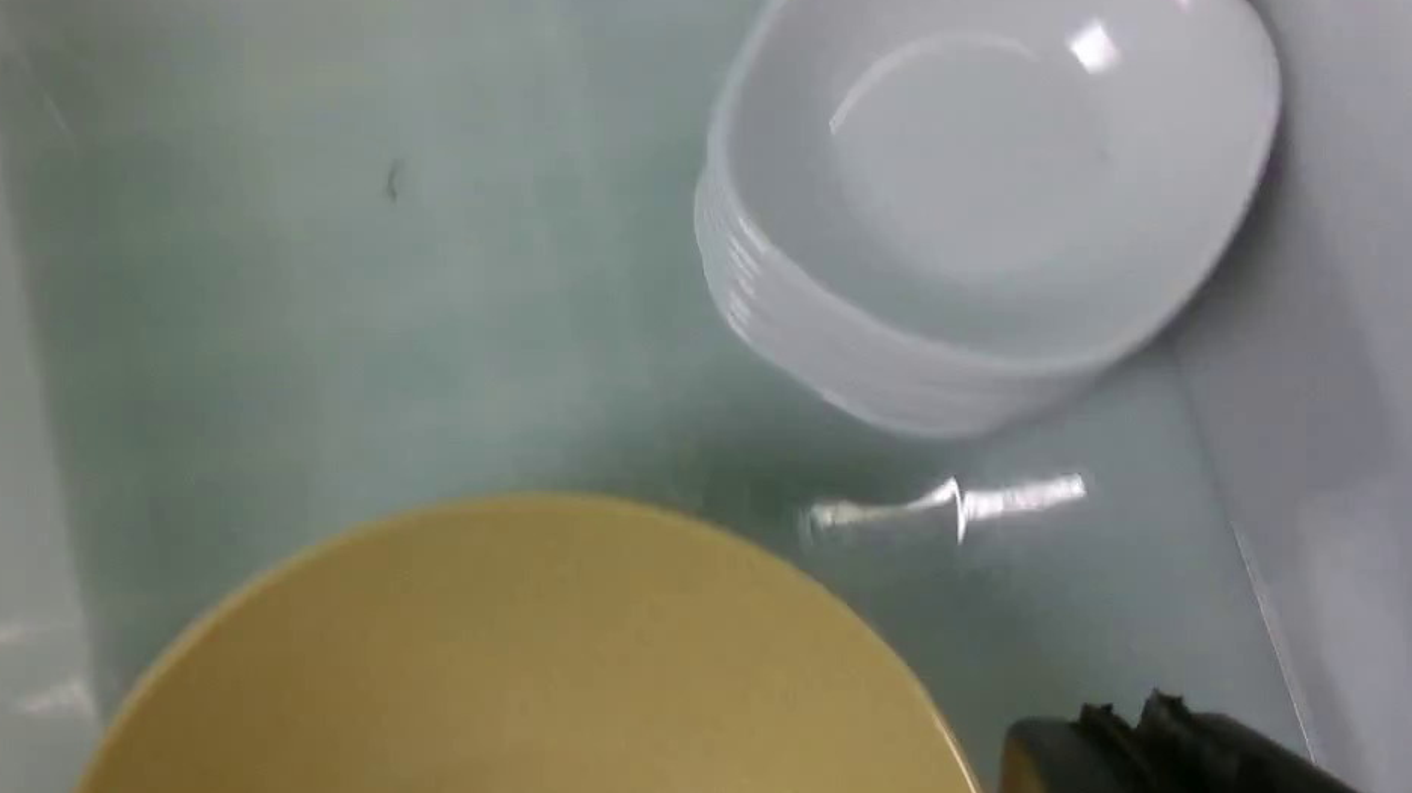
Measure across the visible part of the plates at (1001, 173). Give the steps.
True size ≈ 12.4 cm
Opposite edges: (757, 21), (1193, 294)
Apparent size = √((1193 - 757)² + (294 - 21)²) = 514 px
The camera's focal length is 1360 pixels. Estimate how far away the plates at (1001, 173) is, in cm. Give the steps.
Distance from the camera = focal length · true size / apparent size = 1360 · 12.4 / 514 = 32.8 cm
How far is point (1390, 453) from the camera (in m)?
0.334
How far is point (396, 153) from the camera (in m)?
0.431
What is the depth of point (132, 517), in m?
0.411
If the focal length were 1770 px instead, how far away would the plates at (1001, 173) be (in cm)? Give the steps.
Distance from the camera = focal length · true size / apparent size = 1770 · 12.4 / 514 = 42.7 cm
